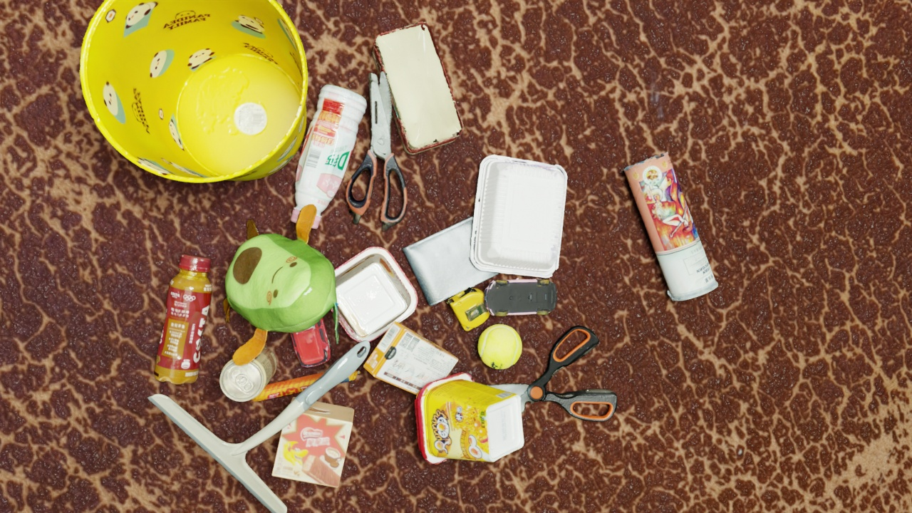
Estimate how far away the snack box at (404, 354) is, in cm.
91.2
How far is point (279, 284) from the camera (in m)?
0.803
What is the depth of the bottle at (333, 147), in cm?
92.1
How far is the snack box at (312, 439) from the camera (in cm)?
92.3
